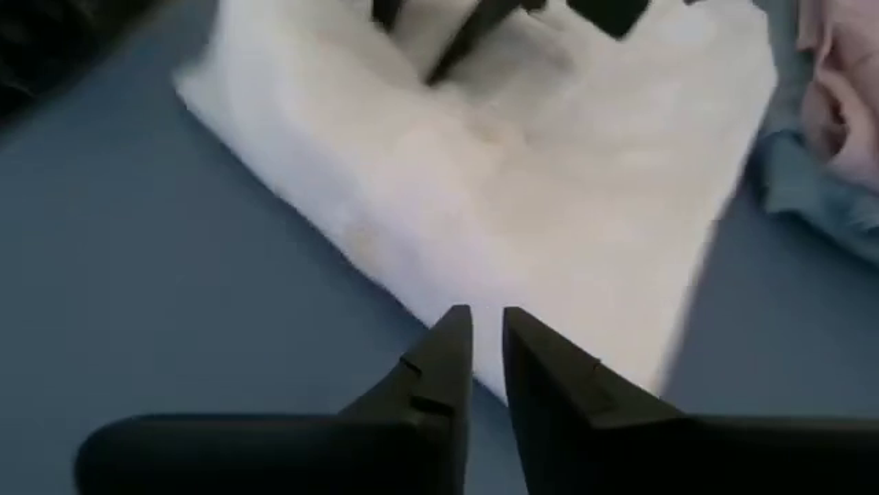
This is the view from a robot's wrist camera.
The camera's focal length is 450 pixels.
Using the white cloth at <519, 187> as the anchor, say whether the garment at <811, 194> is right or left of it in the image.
Right.
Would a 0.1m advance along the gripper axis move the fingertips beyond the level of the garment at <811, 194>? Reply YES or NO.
NO.
